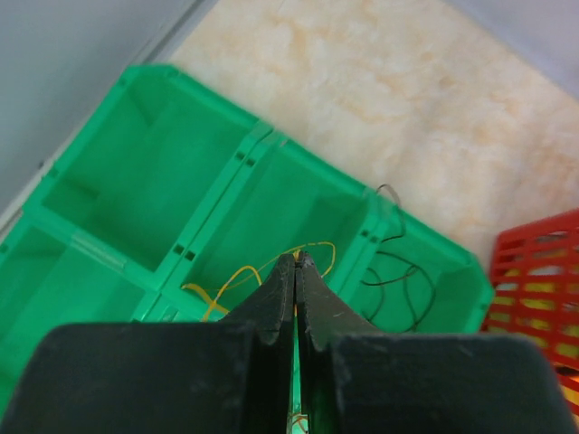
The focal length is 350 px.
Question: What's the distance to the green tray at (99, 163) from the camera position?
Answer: 303 mm.

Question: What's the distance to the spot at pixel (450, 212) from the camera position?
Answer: 392 mm.

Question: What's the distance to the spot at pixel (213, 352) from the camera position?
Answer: 32 mm.

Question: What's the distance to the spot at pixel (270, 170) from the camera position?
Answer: 367 mm.

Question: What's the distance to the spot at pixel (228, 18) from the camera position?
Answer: 384 mm.

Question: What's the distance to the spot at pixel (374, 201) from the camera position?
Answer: 326 mm.

